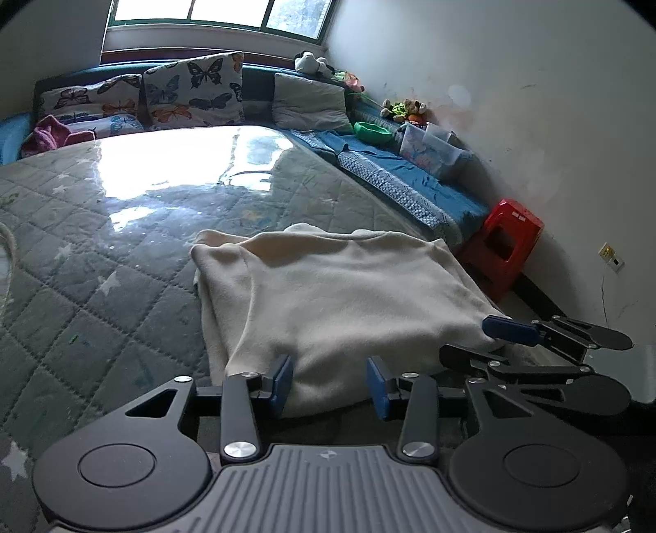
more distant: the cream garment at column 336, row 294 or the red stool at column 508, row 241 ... The red stool
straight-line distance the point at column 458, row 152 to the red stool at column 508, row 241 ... 62.4cm
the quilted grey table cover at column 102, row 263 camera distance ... 20.6cm
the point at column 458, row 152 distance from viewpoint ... 163.3cm
